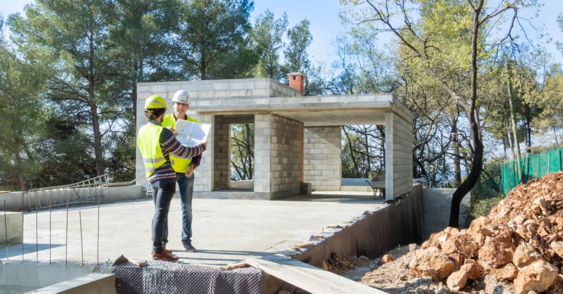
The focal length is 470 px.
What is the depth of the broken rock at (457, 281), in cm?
489.8
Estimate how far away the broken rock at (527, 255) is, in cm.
493.0
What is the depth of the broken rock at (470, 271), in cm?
498.0
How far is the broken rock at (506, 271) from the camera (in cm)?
488.7
